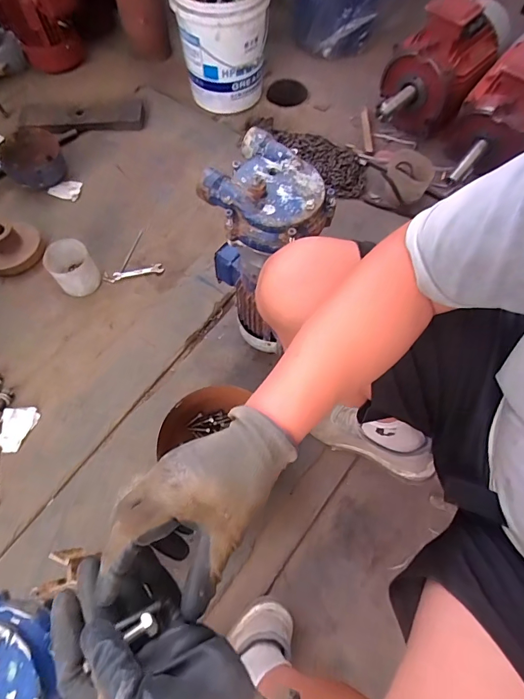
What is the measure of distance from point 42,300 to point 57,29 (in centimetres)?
110.6

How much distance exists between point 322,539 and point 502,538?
0.47 m

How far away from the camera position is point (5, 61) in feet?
5.17

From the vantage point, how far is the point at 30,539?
0.81 m

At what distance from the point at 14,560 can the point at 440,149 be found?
68.91 inches

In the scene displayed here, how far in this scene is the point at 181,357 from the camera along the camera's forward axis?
1003 millimetres

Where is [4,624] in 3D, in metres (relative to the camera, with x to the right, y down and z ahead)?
(-0.256, 0.274, 0.382)

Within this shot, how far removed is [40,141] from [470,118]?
1336mm

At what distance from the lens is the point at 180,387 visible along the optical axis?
0.97 metres

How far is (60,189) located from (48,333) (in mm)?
515

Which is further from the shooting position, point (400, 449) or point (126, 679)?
point (400, 449)

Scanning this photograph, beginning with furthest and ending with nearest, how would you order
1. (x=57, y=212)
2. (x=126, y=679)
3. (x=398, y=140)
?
(x=398, y=140) > (x=57, y=212) > (x=126, y=679)

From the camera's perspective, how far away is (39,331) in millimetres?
1034

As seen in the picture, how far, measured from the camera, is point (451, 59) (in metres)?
1.22

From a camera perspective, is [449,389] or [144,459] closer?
[449,389]

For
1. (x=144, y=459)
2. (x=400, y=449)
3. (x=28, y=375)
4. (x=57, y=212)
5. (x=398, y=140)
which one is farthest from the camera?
(x=398, y=140)

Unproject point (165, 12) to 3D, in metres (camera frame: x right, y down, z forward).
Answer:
(-0.402, -1.395, 1.667)

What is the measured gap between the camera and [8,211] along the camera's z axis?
117.8cm

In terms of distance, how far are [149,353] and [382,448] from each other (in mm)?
594

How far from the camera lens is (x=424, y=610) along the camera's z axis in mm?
447

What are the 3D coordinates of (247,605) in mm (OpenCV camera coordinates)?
(-30, 510, 775)

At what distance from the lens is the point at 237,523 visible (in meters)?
0.31

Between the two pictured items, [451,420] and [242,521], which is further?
[451,420]
